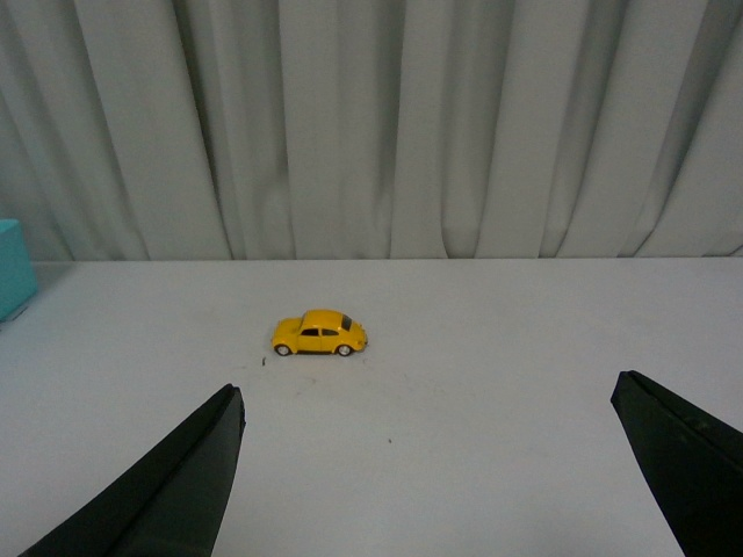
Laterally, the toy @ column 323, row 331 lies away from the gripper tips by 6 centimetres left.
The toy @ column 323, row 331 sits 48 centimetres from the camera.
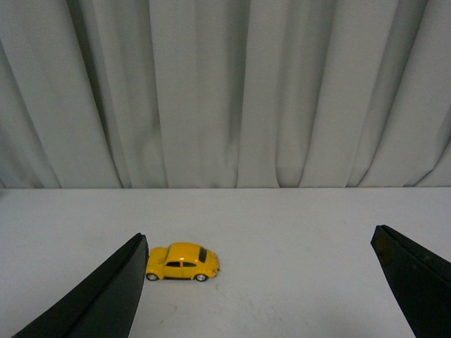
Laterally, the toy @ column 184, row 260 lies away from the gripper tips by 6 centimetres left.
The toy @ column 184, row 260 sits 35 centimetres from the camera.
